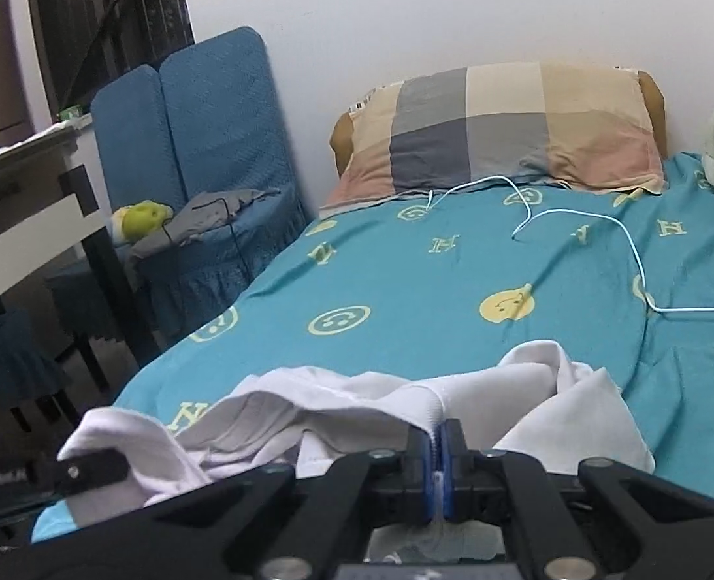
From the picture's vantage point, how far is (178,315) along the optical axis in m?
1.23

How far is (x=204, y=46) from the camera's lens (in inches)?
51.28

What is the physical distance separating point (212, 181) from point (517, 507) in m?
1.49

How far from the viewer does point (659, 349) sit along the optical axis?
388 mm

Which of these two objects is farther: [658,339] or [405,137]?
[405,137]

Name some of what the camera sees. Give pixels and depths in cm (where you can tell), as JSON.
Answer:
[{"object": "white cable", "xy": [689, 309]}, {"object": "checked pillow", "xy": [500, 127], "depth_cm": 94.5}]

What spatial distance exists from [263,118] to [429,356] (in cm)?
112.4

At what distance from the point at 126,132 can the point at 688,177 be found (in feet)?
5.11

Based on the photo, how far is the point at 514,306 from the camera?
1.638 ft

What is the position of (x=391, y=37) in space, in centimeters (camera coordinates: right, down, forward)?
(7.2, -68.1, 118.6)

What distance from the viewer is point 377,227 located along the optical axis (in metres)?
0.84

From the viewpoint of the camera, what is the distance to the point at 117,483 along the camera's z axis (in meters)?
0.21

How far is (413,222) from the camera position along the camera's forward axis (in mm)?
823

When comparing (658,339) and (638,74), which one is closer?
(658,339)

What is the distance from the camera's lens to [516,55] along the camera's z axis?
1.10 m

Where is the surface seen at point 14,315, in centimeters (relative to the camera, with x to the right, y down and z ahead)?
(-91.9, 5.1, 105.3)

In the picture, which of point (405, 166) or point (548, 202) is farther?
point (405, 166)

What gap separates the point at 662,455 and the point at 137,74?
1.62 m
